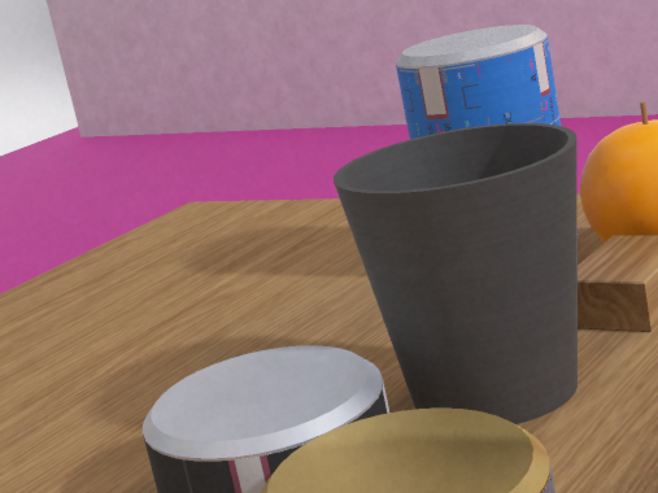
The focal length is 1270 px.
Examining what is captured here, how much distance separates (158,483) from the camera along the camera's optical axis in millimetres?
430

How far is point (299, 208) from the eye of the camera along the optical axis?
81.9 cm

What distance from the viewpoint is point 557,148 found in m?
0.471

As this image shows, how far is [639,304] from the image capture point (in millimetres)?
510

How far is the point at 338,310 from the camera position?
61.3 cm

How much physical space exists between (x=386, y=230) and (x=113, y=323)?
26.6 cm

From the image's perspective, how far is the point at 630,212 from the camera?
56.6 centimetres

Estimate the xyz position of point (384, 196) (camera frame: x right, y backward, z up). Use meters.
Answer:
(0.019, -0.429, 0.017)

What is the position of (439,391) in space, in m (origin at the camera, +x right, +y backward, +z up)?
(0.040, -0.459, -0.052)

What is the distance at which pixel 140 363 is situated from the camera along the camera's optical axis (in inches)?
23.45

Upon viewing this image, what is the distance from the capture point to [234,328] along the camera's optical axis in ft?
2.025

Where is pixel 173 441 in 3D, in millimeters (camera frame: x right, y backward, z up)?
(-51, -416, -64)

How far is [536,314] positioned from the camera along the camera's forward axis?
17.46 inches
